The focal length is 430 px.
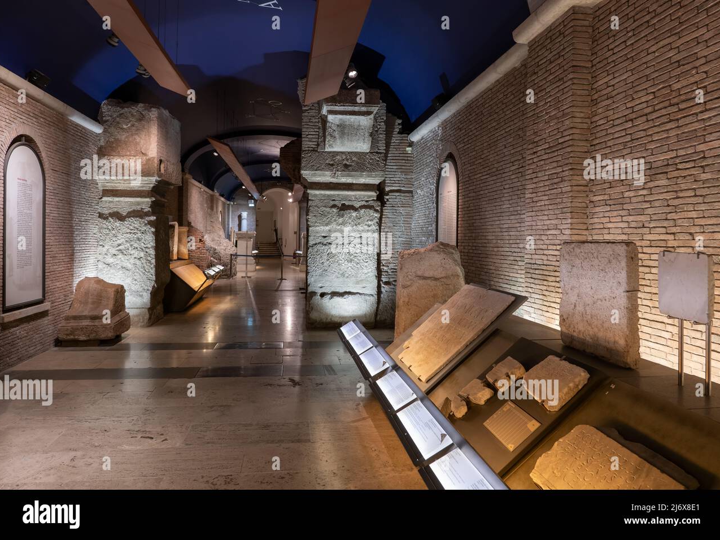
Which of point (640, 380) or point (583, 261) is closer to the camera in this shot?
point (640, 380)

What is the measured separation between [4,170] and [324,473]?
229 inches

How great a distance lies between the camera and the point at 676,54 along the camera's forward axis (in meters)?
3.99

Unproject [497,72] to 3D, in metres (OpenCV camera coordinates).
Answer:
(2.20, -3.16, 6.90)

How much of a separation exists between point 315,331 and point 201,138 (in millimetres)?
8549

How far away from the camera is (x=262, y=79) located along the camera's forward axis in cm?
1027

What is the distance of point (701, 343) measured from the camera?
3.76 m

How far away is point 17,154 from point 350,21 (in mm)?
4955

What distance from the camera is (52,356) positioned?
6441 mm

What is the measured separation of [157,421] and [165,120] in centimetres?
698

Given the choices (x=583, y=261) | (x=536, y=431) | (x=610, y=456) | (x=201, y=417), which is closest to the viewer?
(x=610, y=456)

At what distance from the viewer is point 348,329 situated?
17.5ft

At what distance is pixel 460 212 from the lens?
29.0 ft

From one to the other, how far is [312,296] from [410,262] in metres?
2.98

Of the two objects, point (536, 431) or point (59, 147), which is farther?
point (59, 147)

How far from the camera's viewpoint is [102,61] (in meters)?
7.63

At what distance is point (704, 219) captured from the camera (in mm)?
3760

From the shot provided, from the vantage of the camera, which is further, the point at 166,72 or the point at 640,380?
the point at 166,72

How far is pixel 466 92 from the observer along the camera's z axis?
26.0 feet

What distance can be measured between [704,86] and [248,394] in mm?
5294

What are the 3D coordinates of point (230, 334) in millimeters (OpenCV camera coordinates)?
(-2361, 1164, 7848)

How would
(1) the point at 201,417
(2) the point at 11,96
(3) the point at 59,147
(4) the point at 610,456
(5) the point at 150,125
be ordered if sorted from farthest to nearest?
1. (5) the point at 150,125
2. (3) the point at 59,147
3. (2) the point at 11,96
4. (1) the point at 201,417
5. (4) the point at 610,456

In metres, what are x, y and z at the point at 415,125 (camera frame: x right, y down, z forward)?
(1.41, -3.70, 11.02)
